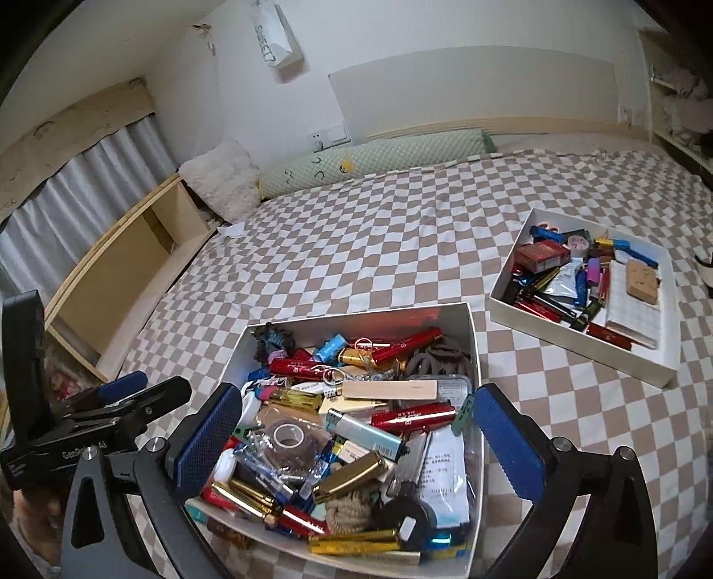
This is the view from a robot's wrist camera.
Input: If I'm looking through this camera, how far away is the lighter at <363, 433>? I need it in centimetres. Number only.
Output: 22.2
Input: What's the camera's distance to the spot at <463, 86>? I need it in centimetres. Number only.
Output: 63.4
Input: Compare the depth of the tape roll at <288, 435> and the spot at <474, 522>; which is closer to the camera?
Output: spot at <474, 522>
Input: 40 cm — is the spot at <215, 149> closer than that to the camera? Yes or no?
Output: no
Input: How do the spot at <140, 378> and the spot at <275, 332> compare, which is closer to the camera?
Output: spot at <140, 378>
